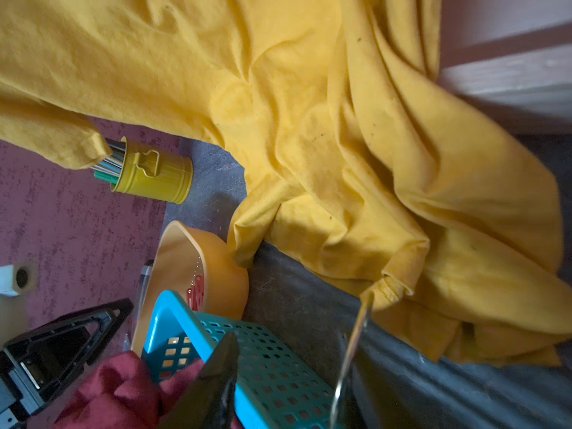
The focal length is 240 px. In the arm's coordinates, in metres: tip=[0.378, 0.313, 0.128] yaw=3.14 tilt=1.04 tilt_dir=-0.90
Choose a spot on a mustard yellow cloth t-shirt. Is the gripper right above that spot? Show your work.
Mustard yellow cloth t-shirt: at (396, 192)
Where the gripper would land: (386, 323)
Offset right in the image ~ 0.023 m
Offset up in the image ~ 0.073 m
Image right, in the arm's axes = (cos(yaw), sin(yaw)) = (cos(3.14), sin(3.14)) = (-1.000, 0.002)
Image up, in the arm's axes = (-sin(yaw), cos(yaw)) = (-0.002, -1.000)
Move = offset right * image right + offset up * image up = 0.023 * (-1.000, 0.002) + 0.073 * (-0.002, -1.000) = (-0.023, -0.073) m
New position = tip + move = (0.378, 0.313) + (-0.023, -0.073) = (0.355, 0.240) m
Length of the move = sqrt((-0.023)**2 + (-0.073)**2) = 0.077 m
Lined up (within 0.02 m)? 0.077 >= 0.02, so no
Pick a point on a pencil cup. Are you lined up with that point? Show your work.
Pencil cup: at (156, 176)
Where the gripper would land: (386, 323)
Offset right in the image ~ -0.364 m
Offset up in the image ~ 0.190 m
Image right, in the arm's axes = (cos(yaw), sin(yaw)) = (cos(3.14), sin(3.14)) = (-1.000, 0.002)
Image up, in the arm's axes = (-sin(yaw), cos(yaw)) = (-0.002, -1.000)
Move = offset right * image right + offset up * image up = -0.364 * (-1.000, 0.002) + 0.190 * (-0.002, -1.000) = (0.364, -0.191) m
New position = tip + move = (0.378, 0.313) + (0.364, -0.191) = (0.742, 0.122) m
Length of the move = sqrt(0.364**2 + (-0.191)**2) = 0.411 m
Lined up (within 0.02 m)? 0.411 >= 0.02, so no
